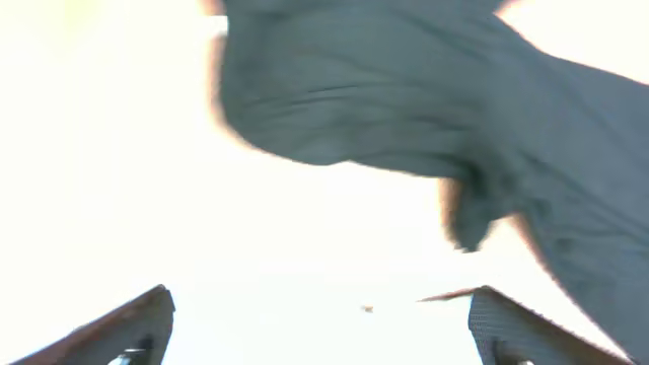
> Not the pixel distance, the real one: how far is the surface at <300, 196> from the surface at <96, 48>?
305 mm
> What is the distance between the camera and the surface at <206, 29>?
365 mm
> What is the depth value of the surface at <300, 196>?
348 mm
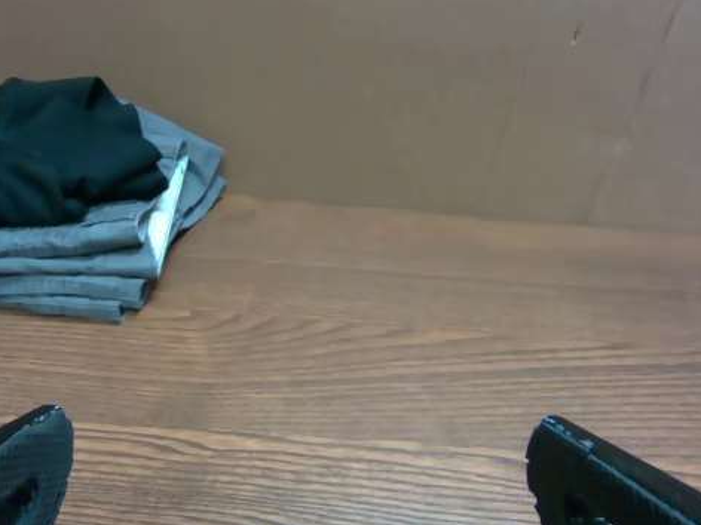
> Not the pixel distance, the real one: how far is the surface at <271, 327> from the surface at <532, 398>?
201 mm
> What is the distance between the camera and the surface at <532, 398>?
359 mm
> What is the depth value of the surface at <291, 31>?
508 mm
